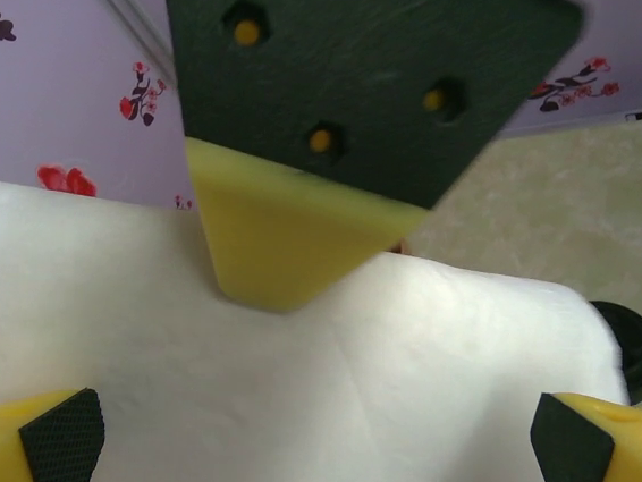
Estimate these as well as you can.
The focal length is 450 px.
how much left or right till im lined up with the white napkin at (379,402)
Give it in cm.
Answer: Seen from the wrist camera, the white napkin is offset from the fingertips by 1.6 cm right.
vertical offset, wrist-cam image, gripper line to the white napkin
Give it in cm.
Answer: In the gripper's frame, the white napkin sits relative to its pointing line, up or down, at 1.5 cm down.
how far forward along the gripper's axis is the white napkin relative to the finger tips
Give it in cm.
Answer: Projected onto the approach axis, the distance from the fingertips to the white napkin comes to 0.9 cm.
